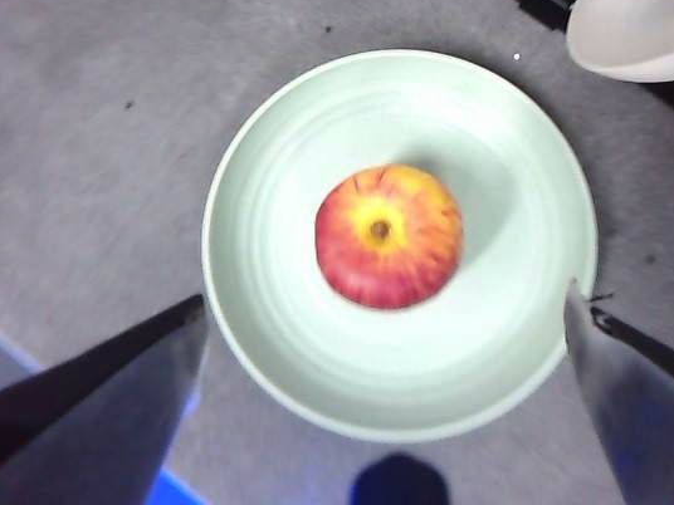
How wide does the hand have to open to take the apple (centimetres)? Roughly is fine. -> 7
Where along the depth axis is the apple, counting from the camera (centimetres)? Roughly is fine. -> 25
